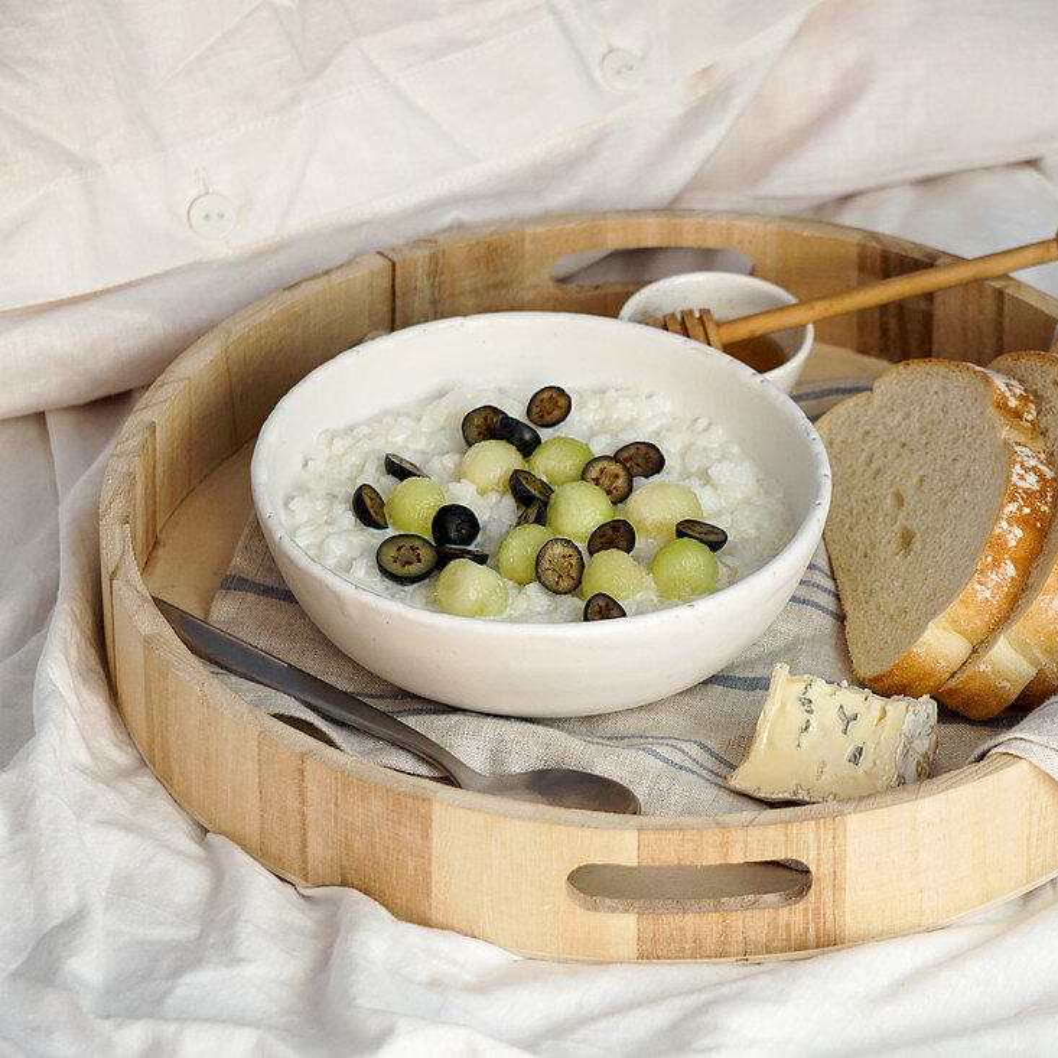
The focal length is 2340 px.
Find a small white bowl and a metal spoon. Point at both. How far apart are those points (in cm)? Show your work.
Small white bowl: at (541, 647), depth ≈ 73.3 cm
Metal spoon: at (393, 728), depth ≈ 74.3 cm
Difference across the image ≈ 5.5 cm
Depth difference = 74.3 − 73.3 = 1.0 cm
Distance = √(difference across the image² + depth difference²) = √(5.5² + 1.0²) = 5.6 cm
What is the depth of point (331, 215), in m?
0.968
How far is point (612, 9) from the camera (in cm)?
102.5
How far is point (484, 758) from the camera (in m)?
0.760
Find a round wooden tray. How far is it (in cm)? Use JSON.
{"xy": [481, 832], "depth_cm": 69.2}
